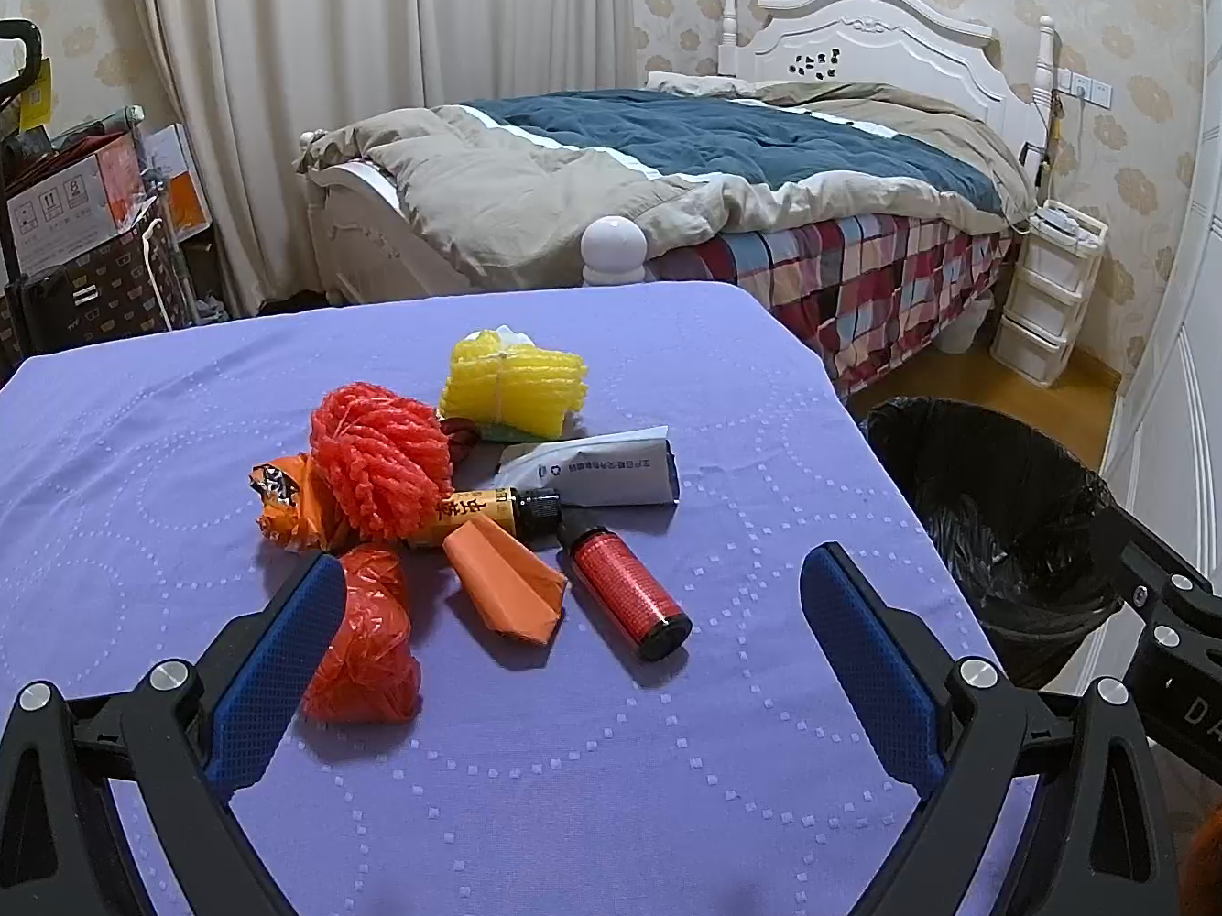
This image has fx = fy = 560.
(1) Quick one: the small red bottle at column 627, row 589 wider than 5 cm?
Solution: no
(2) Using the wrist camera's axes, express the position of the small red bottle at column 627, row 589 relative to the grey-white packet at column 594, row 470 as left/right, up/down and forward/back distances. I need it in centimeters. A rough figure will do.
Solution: 1 to the right; 4 down; 5 back
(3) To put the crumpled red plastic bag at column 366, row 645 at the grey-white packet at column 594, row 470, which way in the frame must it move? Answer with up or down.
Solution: up
